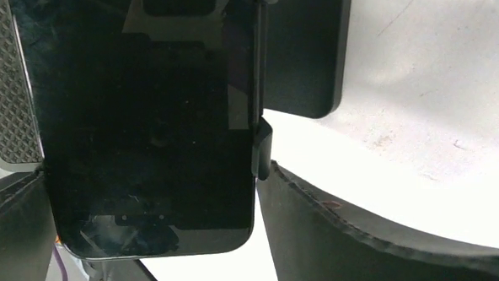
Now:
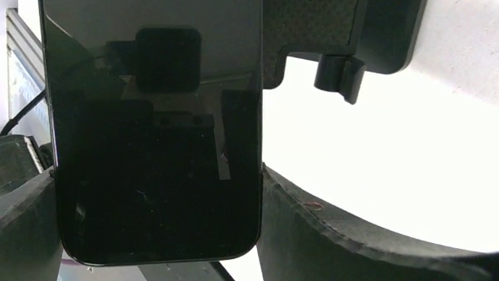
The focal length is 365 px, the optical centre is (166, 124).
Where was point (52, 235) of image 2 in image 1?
on the gripper
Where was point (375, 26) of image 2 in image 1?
[295, 62]
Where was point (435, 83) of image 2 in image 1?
[366, 125]
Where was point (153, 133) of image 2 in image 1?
moved
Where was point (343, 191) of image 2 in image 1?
hidden
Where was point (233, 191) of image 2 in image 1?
moved
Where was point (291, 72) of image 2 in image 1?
hidden
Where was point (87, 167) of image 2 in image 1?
moved
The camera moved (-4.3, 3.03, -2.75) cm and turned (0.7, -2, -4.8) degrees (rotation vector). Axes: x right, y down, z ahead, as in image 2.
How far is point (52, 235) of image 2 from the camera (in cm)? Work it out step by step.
Same point in image 1: it moves with the camera, so can't triangulate
Depth by eye ≈ 8.8 cm
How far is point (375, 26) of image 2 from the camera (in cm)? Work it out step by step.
Same point in image 1: (295, 62)
Lens distortion: small
Corrected for the turn = (295, 62) rotated by (-0.7, 2, 4.8) degrees = (314, 77)
Disparity in x = 314 − 375 = -61 px
Pixels from centre = 314 − 166 = 148 px
Depth = (focal length × move right − pixels from centre × move ahead) ÷ disparity = (365 × (-4.3) − 148 × (-2.75)) ÷ (-61) = (-1569.5 − (-407)) ÷ (-61) = -1162.5 ÷ (-61) = 19.1 cm
